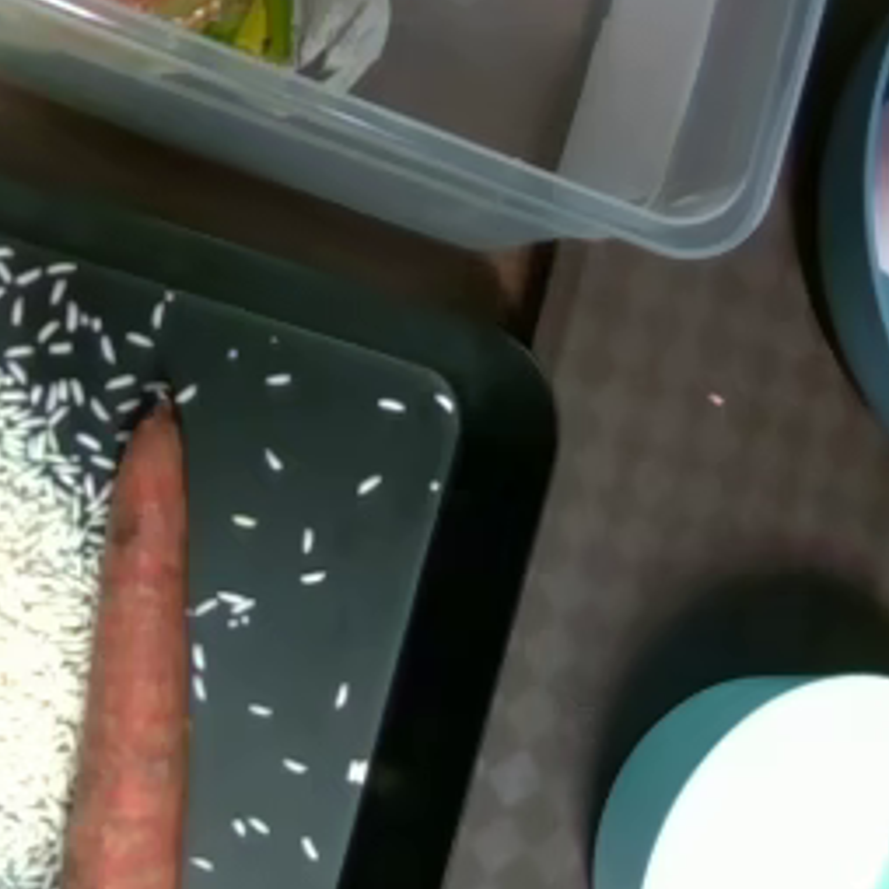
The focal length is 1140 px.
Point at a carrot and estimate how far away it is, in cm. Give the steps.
Position in the image: (124, 831)
Endpoints: (94, 669), (188, 680)
Span in the image = √((188 - 94)² + (680 - 669)²) = 95 px
Real span ≈ 2.2 cm
Depth = focal length × real span / span in the image = 1140 × 2.2 / 95 = 26.4 cm
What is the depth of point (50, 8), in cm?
19.4
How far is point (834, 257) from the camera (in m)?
0.318
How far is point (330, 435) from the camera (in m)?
0.295
